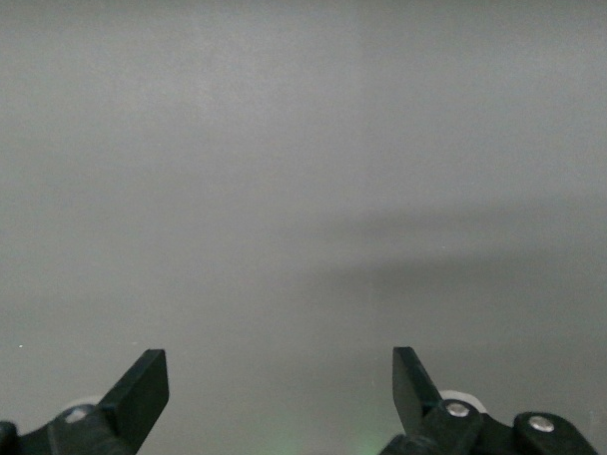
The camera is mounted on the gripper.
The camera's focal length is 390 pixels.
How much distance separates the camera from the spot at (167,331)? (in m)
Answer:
0.607m from the camera.
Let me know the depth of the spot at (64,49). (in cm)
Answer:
Approximately 51.1cm.
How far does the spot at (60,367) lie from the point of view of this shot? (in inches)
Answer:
Roughly 24.8in from the viewpoint.
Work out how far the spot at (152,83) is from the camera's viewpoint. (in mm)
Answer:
I'd say 519mm.
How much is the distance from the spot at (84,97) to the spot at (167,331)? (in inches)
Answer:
Around 14.2in, point to point.
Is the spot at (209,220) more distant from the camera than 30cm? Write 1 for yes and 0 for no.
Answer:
1
